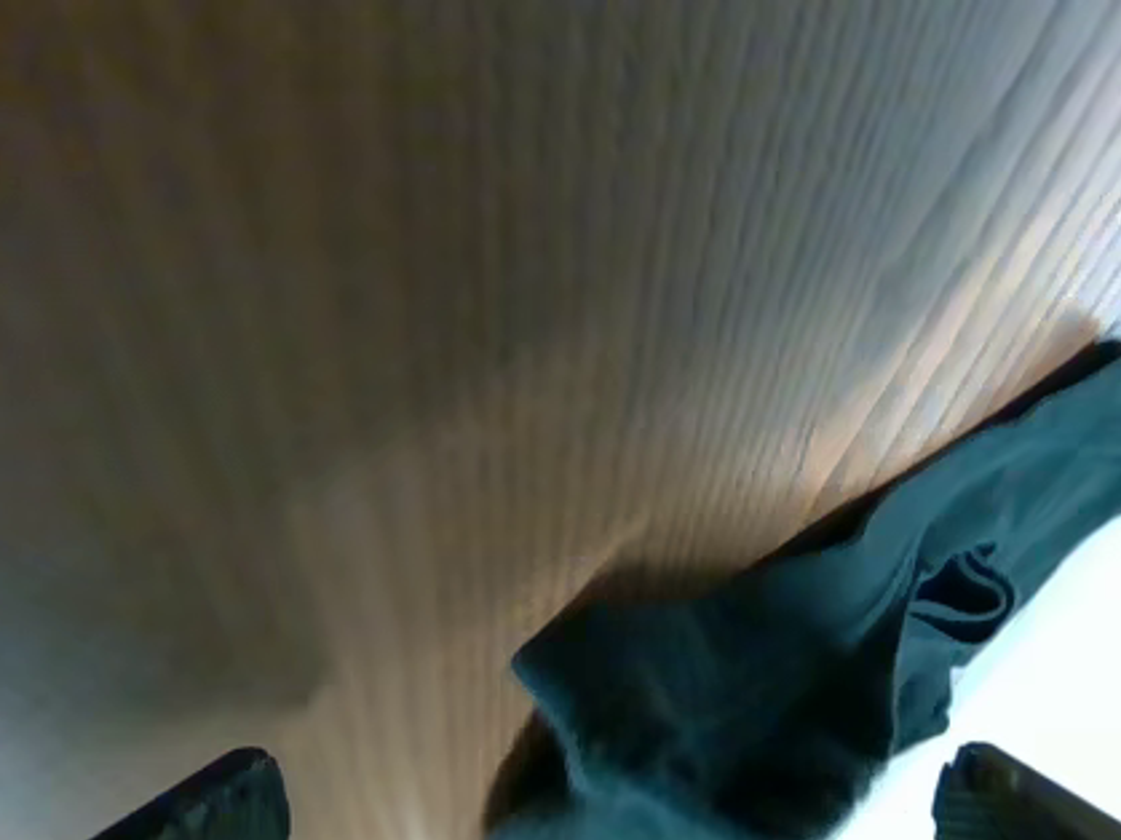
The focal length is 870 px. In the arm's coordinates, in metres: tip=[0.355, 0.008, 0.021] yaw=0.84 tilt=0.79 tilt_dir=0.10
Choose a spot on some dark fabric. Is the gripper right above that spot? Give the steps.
Dark fabric: at (734, 699)
Spot straight below the gripper: (454, 578)
Offset right in the picture ~ 0.035 m
Offset up in the picture ~ -0.047 m
Picture right, in the arm's axes = (cos(yaw), sin(yaw)) = (cos(0.84), sin(0.84)) = (0.667, 0.745)
Picture up, in the arm's axes = (-sin(yaw), cos(yaw)) = (-0.745, 0.667)
Move = offset right * picture right + offset up * picture up = 0.035 * (0.667, 0.745) + (-0.047) * (-0.745, 0.667) = (0.058, -0.005) m
Goal = tip + move = (0.355, 0.008) + (0.058, -0.005) = (0.413, 0.003) m
Distance to move = sqrt(0.058**2 + (-0.005)**2) = 0.058 m
Lined up (within 0.02 m)? 0.058 >= 0.02, so no
